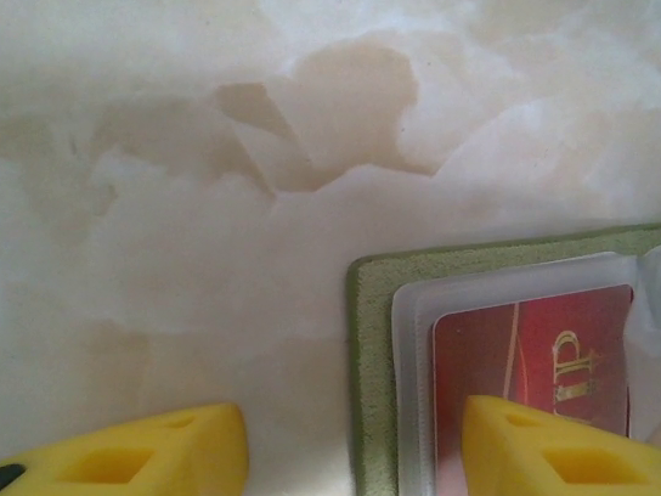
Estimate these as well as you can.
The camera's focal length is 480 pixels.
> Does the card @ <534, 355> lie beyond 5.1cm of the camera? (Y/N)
Y
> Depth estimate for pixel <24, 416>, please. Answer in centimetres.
The camera is 8.0cm from pixel <24, 416>.
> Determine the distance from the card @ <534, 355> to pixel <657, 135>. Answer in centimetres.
It comes to 6.9cm.
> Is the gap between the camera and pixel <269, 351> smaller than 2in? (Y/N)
N
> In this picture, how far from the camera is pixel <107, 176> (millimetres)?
Its depth is about 79mm.
